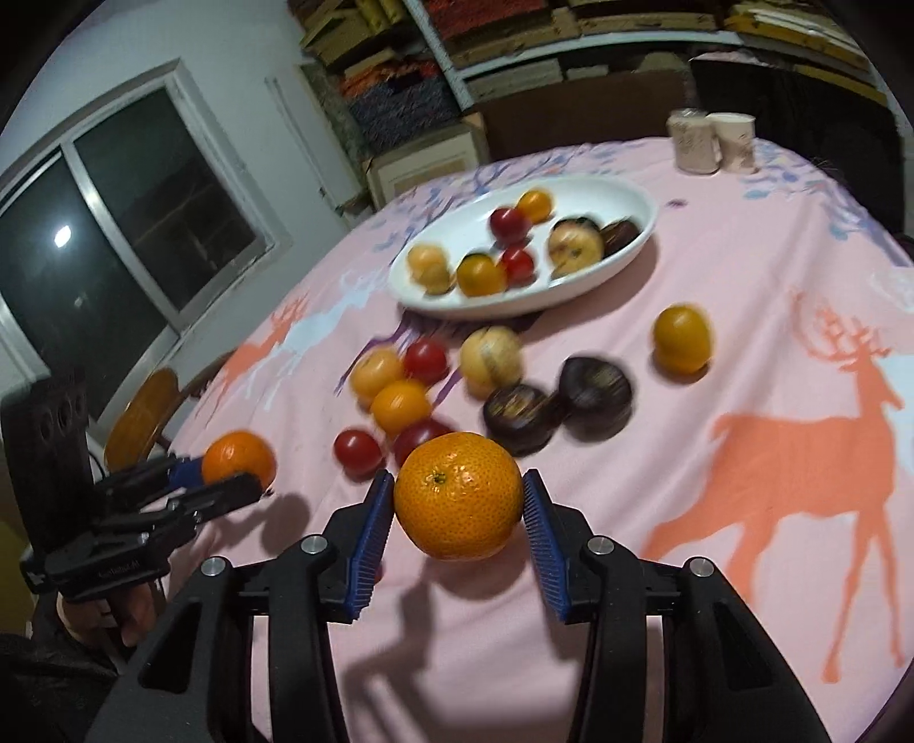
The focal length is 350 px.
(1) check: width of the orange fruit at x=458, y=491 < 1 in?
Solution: no
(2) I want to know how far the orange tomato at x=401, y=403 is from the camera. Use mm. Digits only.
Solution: 199
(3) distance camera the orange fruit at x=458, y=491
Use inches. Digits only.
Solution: 4.1
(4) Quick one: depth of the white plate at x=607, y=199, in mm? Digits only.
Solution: 299
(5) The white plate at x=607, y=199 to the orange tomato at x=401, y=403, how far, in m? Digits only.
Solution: 0.292
